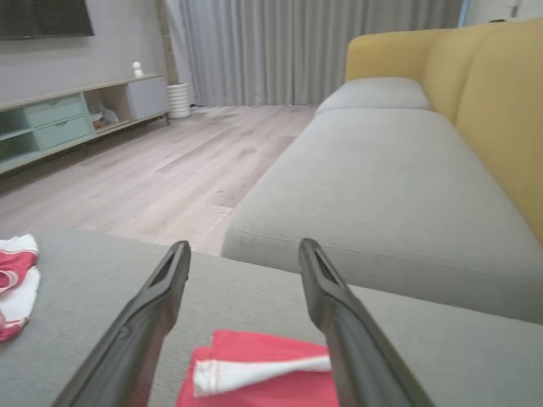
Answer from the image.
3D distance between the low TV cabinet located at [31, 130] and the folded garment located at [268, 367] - 2.23 m
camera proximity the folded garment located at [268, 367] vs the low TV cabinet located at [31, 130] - The folded garment
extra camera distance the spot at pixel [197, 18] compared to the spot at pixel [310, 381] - 3.20 m
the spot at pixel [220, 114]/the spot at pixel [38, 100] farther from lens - The spot at pixel [220, 114]
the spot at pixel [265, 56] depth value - 3.37 m
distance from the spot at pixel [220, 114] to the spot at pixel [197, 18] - 1.24 m
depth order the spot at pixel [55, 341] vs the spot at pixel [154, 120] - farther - The spot at pixel [154, 120]
